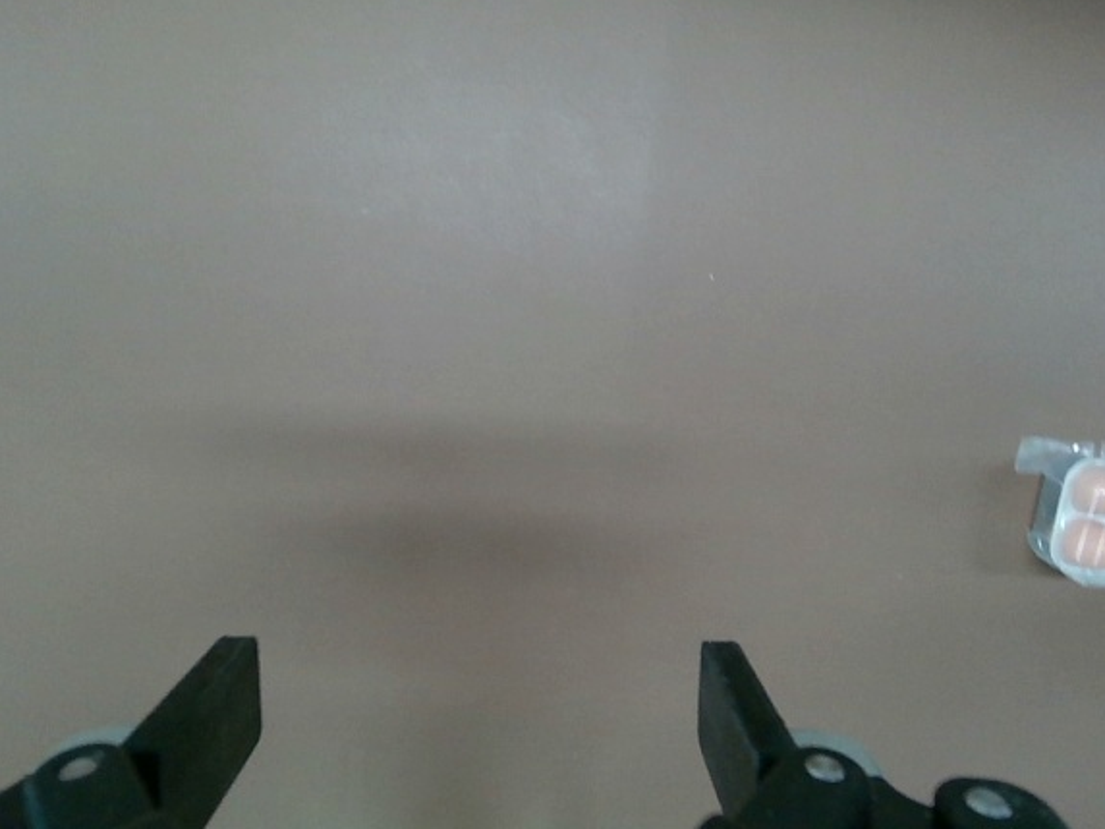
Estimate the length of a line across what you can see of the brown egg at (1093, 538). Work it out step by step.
True size: about 3.9 cm
Edges: (1093, 520), (1093, 569)
Size in the image = 569 - 520 = 49 px
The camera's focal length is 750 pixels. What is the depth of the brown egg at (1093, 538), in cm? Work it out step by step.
Distance = focal length * true size / size in the image = 750 * 3.9 / 49 = 59.7 cm
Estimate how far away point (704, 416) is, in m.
0.617
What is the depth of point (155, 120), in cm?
56.2
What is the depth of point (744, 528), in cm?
63.1
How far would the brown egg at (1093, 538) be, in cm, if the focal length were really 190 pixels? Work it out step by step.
Distance = focal length * true size / size in the image = 190 * 3.9 / 49 = 15.1 cm
